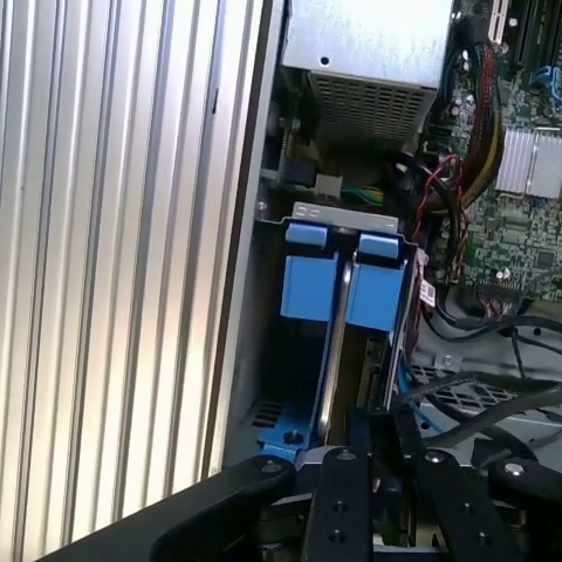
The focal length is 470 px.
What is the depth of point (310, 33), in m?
0.18
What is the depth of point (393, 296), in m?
0.20
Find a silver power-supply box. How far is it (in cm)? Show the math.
Pixel: (370, 53)
Opposite edges: (306, 70), (441, 70)
Size in pixels = 441 - 306 = 135 px
Actual size ≈ 5.3 cm
Distance from the camera = focal length × actual size / size in pixels = 470 × 5.3 / 135 = 18.5 cm
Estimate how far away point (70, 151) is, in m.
0.34
